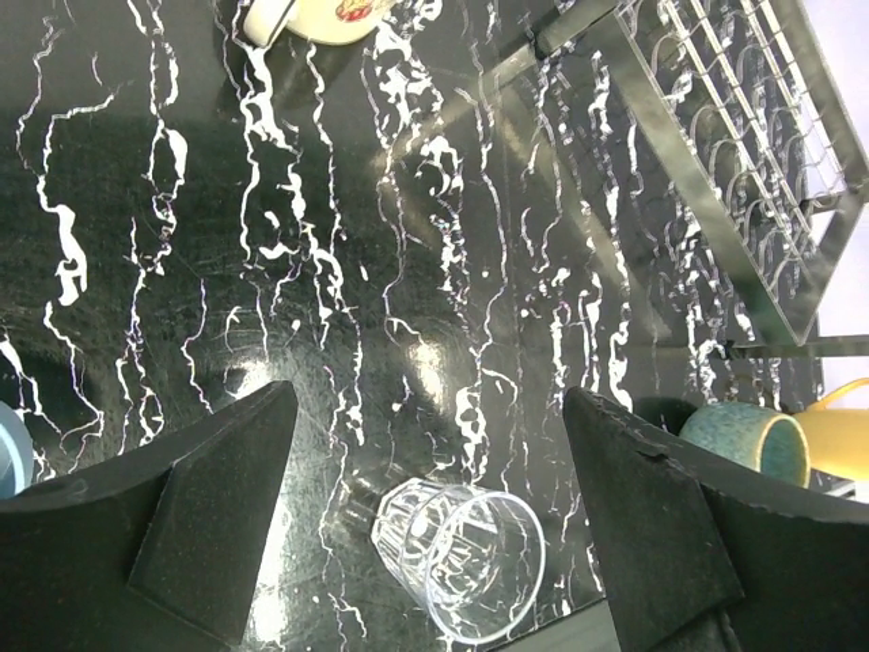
Say how far the tool tip is from the small light-blue cup at (16, 444).
about 14.8 centimeters
Find the left/right offset of the teal mug relative to the tips of the gripper.
right 28.2 centimeters
Can you tell how far the teal mug is from the camera?
about 45.7 centimeters
